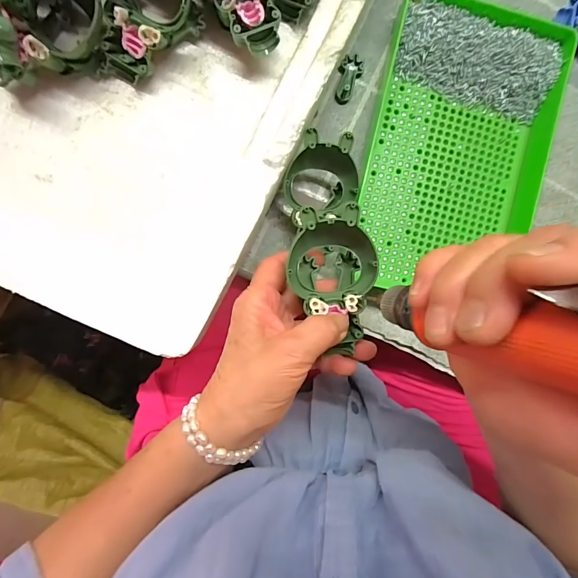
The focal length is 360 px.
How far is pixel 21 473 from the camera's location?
48.4 cm

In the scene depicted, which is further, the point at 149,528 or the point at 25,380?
the point at 25,380

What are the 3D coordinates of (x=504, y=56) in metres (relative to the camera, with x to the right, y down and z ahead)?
(0.178, -0.193, 0.298)

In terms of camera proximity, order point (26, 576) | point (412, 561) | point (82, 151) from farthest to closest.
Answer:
point (82, 151)
point (26, 576)
point (412, 561)

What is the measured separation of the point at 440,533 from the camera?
0.666ft

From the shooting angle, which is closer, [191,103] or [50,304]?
[50,304]

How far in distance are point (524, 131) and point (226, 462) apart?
36.5cm

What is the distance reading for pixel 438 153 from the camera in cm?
31.6

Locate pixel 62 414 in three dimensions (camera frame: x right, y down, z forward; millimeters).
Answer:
(-357, 197, 565)

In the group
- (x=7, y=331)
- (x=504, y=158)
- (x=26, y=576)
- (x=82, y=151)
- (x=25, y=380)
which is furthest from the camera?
(x=7, y=331)

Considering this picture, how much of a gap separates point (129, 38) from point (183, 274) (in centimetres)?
17.4

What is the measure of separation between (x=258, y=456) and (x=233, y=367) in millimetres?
119

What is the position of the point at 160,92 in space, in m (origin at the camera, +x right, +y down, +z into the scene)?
(-0.100, -0.153, 0.279)

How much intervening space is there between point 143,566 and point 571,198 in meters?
0.440

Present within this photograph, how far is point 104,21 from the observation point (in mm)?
249

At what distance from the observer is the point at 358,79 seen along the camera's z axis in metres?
0.317

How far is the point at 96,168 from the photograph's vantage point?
275mm

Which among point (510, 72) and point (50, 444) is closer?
point (510, 72)

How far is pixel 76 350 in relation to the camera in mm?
726

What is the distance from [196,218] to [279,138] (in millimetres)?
85

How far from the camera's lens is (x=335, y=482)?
0.239 metres

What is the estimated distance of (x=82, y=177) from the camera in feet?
0.899
